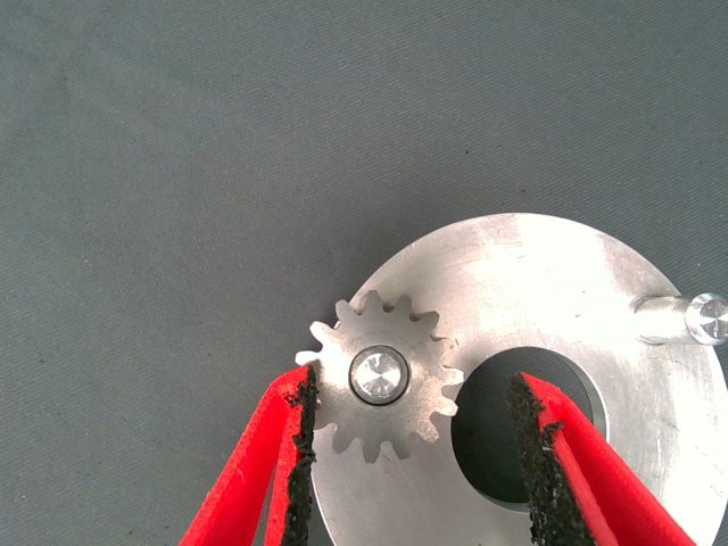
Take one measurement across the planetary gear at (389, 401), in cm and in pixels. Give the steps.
Real size ≈ 3.3 cm
Opposite edges: (359, 310), (408, 456)
Size in pixels = √((408 - 359)² + (456 - 310)²) = 154 px
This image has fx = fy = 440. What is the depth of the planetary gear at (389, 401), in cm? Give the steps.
Depth = focal length × real size / size in pixels = 440 × 3.3 / 154 = 9.4 cm
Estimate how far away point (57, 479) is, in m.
0.129
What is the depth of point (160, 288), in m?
0.138
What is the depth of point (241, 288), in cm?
14.1
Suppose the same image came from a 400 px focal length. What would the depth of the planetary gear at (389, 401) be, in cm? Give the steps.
Depth = focal length × real size / size in pixels = 400 × 3.3 / 154 = 8.6 cm
